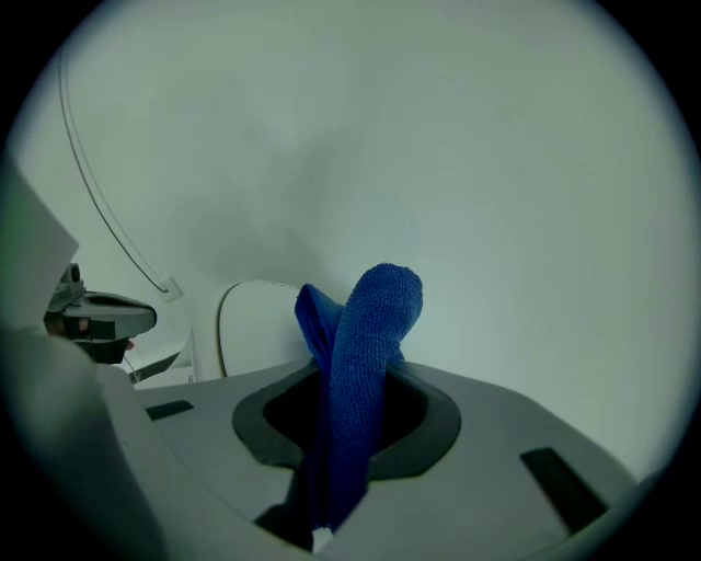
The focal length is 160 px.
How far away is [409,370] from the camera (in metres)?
0.074

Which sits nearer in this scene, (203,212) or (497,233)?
(497,233)

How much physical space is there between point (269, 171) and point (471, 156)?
16.62 inches

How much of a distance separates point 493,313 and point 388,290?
0.715 ft

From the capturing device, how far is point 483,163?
0.568 ft

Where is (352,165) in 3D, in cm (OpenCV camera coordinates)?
(0.3, -21.1, 27.9)

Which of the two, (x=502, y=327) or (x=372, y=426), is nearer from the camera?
(x=372, y=426)

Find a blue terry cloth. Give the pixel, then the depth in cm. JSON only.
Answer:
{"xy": [368, 340], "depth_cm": 7.9}

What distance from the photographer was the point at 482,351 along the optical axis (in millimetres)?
203

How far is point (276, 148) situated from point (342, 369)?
504mm

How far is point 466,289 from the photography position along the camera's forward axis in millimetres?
212

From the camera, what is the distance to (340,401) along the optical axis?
6.9cm

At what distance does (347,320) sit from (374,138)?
12.98 inches

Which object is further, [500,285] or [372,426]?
[500,285]

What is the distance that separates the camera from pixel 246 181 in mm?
341

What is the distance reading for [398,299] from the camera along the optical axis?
0.093 metres

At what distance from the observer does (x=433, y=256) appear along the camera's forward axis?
0.229 metres

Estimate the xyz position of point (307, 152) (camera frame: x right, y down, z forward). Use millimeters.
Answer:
(-99, -285, 321)
